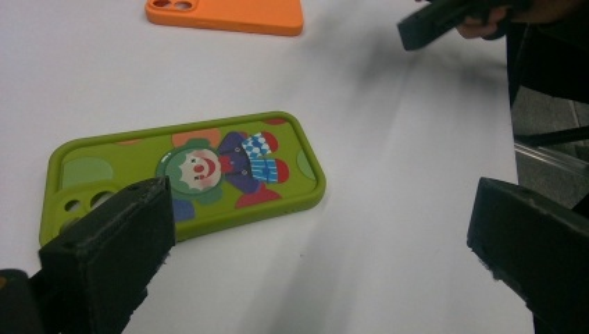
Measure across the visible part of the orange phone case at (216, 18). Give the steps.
True span ~ 14.8 cm
Endpoints: (147, 18), (302, 18)
Apparent span = 302 - 147 = 155 px
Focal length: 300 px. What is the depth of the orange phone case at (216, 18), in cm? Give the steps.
Distance = focal length * true span / apparent span = 300 * 14.8 / 155 = 28.6 cm
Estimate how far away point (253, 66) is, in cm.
26.6
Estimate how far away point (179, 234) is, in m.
0.158
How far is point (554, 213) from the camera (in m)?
0.063
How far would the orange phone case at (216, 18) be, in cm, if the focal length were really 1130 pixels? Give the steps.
Distance = focal length * true span / apparent span = 1130 * 14.8 / 155 = 107.9 cm
